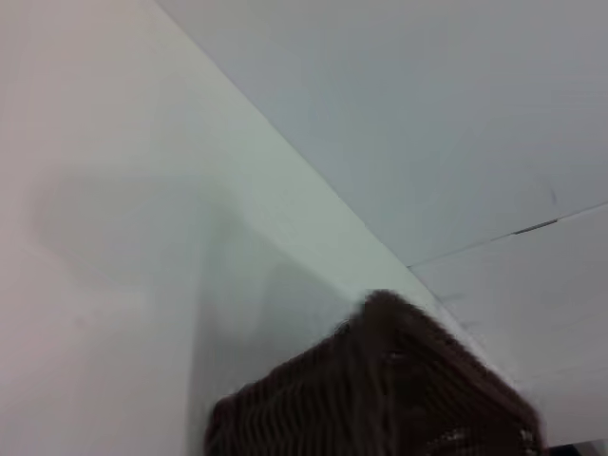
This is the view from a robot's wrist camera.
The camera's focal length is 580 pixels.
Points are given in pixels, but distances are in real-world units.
straight-line distance the spot at pixel column 39, row 63 to the spot at pixel column 606, row 417 = 95.1 cm.
straight-line distance the spot at pixel column 467, row 182 to the spot at pixel column 249, row 258 = 24.7 cm.
straight-line distance the spot at pixel column 230, row 325 to the spot at pixel column 157, row 187 = 8.4 cm.
lens-to-spot at pixel column 39, row 63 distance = 26.7 cm.
camera-to-spot at pixel column 467, row 182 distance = 51.1 cm.
nearest pick (the spot at pixel column 606, row 417, the spot at pixel column 157, row 187) = The spot at pixel column 157, row 187.
the spot at pixel column 249, row 258 observed depth = 35.2 cm.
the spot at pixel column 137, row 199 depth (from camera) = 28.8 cm.
